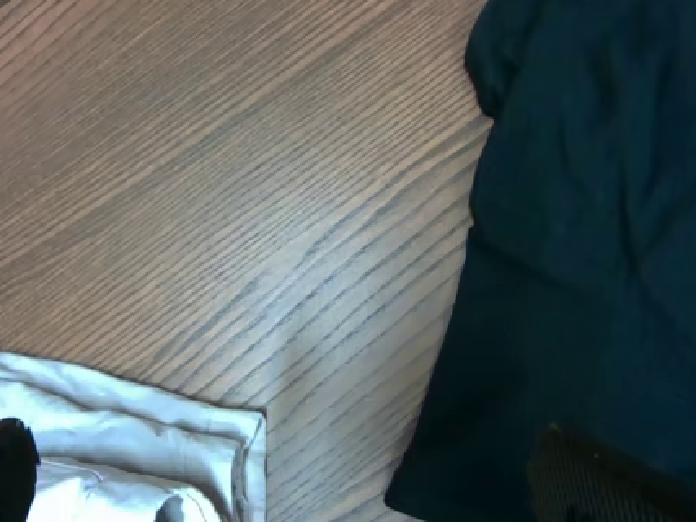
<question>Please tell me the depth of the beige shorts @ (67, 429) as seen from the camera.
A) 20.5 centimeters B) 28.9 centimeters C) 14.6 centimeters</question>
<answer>B) 28.9 centimeters</answer>
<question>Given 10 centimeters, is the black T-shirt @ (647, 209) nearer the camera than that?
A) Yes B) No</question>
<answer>B) No</answer>
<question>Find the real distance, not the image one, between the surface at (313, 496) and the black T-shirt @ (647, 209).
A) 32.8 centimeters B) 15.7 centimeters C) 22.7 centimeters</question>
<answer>C) 22.7 centimeters</answer>
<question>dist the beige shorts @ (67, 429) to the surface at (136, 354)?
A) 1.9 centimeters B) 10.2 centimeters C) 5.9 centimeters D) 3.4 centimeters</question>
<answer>C) 5.9 centimeters</answer>
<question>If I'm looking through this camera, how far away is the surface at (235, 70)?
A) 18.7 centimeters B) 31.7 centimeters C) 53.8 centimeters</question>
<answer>B) 31.7 centimeters</answer>
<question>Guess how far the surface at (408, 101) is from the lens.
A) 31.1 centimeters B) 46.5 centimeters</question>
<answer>A) 31.1 centimeters</answer>
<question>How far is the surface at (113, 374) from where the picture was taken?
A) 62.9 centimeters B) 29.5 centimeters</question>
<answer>B) 29.5 centimeters</answer>
